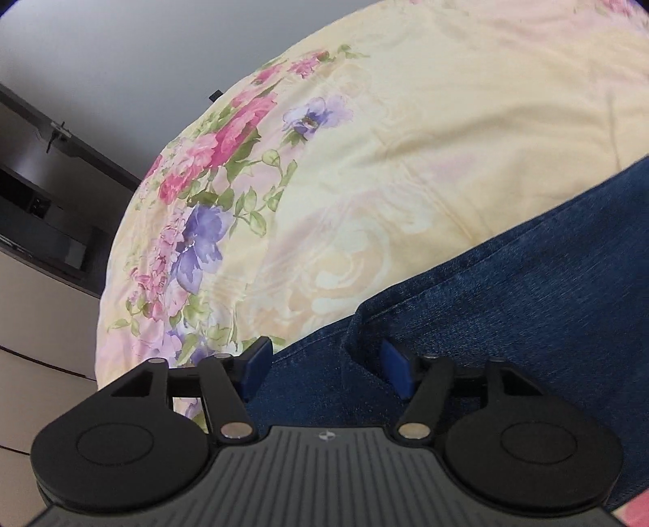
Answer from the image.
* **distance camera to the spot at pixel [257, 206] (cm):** 29.8
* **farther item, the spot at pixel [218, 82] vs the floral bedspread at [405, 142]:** spot at pixel [218, 82]
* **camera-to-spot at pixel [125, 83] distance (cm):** 120.4
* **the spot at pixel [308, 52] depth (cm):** 42.5
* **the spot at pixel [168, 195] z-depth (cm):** 43.7
